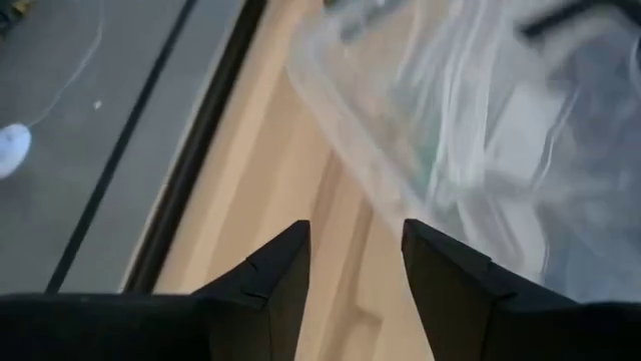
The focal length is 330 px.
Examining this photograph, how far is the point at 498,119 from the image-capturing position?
29.0cm

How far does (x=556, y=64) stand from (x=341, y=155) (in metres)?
0.212

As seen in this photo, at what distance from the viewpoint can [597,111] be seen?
26.6 centimetres

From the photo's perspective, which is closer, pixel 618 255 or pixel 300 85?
pixel 618 255

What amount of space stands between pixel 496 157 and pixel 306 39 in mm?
256

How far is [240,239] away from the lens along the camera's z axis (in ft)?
1.089

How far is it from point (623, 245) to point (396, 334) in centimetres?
17.9

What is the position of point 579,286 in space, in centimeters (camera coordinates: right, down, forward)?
(18.7, 7.4, 23.3)

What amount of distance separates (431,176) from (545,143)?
97 mm

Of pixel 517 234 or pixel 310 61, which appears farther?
pixel 310 61

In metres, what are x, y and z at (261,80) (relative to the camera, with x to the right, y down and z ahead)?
(-0.075, -0.126, 0.396)

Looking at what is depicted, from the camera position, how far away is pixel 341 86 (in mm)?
356

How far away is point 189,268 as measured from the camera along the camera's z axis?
33.9 cm

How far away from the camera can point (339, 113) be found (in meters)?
0.345

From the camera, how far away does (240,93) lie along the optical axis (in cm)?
40.1

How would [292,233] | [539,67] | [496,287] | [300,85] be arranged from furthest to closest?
1. [300,85]
2. [539,67]
3. [292,233]
4. [496,287]

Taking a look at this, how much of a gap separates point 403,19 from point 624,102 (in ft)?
0.715

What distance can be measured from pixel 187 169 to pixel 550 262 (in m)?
0.370

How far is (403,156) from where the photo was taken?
0.307m

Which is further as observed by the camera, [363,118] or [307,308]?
[363,118]

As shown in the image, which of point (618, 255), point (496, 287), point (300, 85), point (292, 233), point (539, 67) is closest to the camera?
point (496, 287)

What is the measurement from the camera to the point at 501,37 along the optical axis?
0.314 meters

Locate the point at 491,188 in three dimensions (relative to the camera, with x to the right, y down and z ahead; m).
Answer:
(0.143, 0.003, 0.273)
